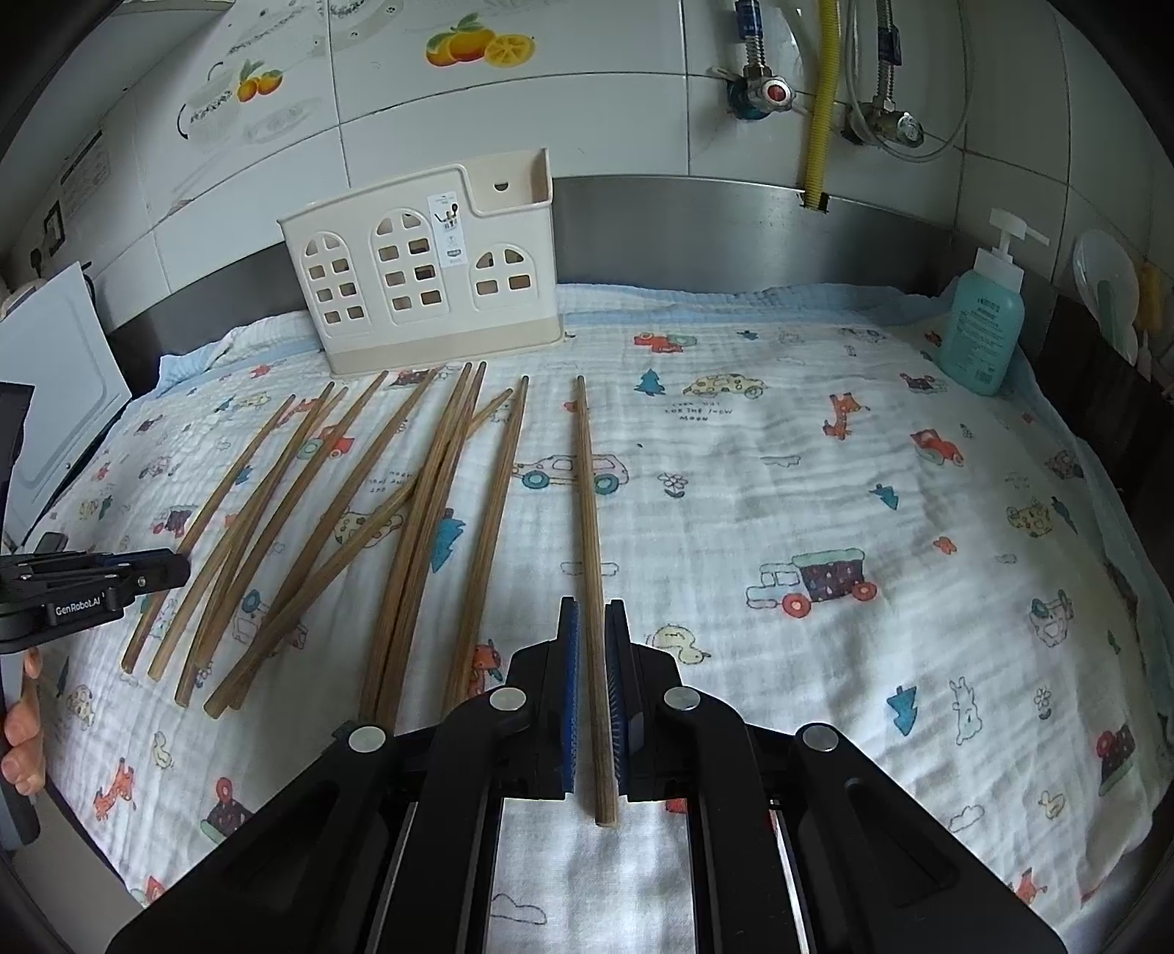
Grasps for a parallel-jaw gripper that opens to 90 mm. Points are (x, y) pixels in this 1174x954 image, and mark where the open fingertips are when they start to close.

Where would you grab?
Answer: [[409, 478], [476, 475]]

